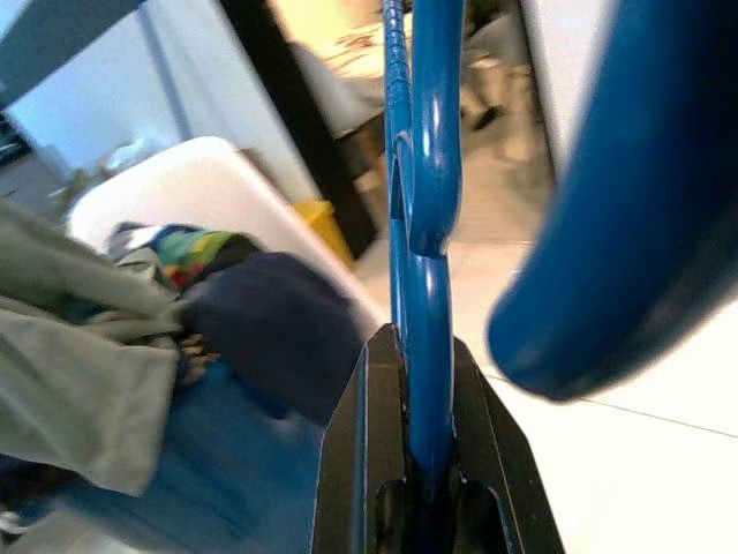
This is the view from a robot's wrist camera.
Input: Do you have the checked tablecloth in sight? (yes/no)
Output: no
Input: For my depth test, please say which of pixel column 299, row 221 and pixel column 238, row 516 is the farther object.
Output: Of pixel column 299, row 221 and pixel column 238, row 516, the more distant from the viewpoint is pixel column 299, row 221.
